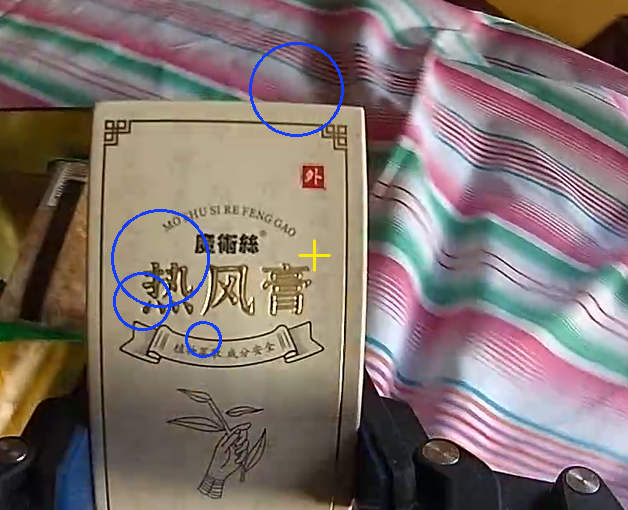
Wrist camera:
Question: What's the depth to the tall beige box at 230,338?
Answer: By my estimate, the tall beige box at 230,338 is 9.2 cm from the camera.

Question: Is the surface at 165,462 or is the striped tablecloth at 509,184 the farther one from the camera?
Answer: Given the surface at 165,462 and the striped tablecloth at 509,184, the farther one from the lens is the striped tablecloth at 509,184.

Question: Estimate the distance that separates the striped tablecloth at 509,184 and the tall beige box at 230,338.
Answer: The distance of the striped tablecloth at 509,184 from the tall beige box at 230,338 is about 24.8 cm.

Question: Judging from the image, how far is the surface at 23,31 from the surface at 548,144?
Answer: A string stretched from the surface at 23,31 to the surface at 548,144 would measure 40.1 cm.

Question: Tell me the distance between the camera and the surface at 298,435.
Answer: From where the picture was taken, the surface at 298,435 is about 9.5 cm away.

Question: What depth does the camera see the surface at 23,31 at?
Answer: The surface at 23,31 has a depth from the camera of 31.3 cm.

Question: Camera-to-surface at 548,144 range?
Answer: Looking through the camera, the surface at 548,144 is about 31.2 cm away.

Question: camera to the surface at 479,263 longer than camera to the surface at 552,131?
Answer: No

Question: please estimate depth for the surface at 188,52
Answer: The distance from the camera to the surface at 188,52 comes out to 31.1 cm.

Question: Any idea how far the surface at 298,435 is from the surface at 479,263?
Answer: A straight line from the surface at 298,435 to the surface at 479,263 would be 18.7 cm long.

